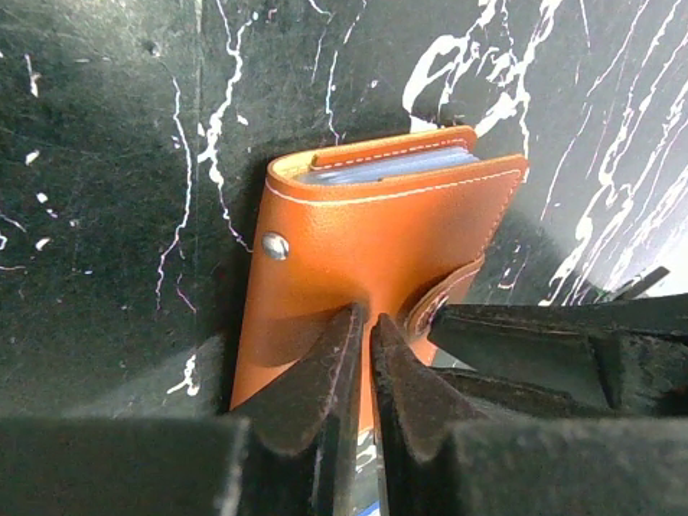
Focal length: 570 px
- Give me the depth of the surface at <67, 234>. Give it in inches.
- 3.9 inches
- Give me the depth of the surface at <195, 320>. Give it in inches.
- 5.3 inches
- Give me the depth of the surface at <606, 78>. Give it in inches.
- 7.7 inches
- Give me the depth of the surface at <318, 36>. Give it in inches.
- 4.2 inches
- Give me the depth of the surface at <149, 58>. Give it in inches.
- 3.5 inches
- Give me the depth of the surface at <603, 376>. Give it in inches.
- 6.0 inches
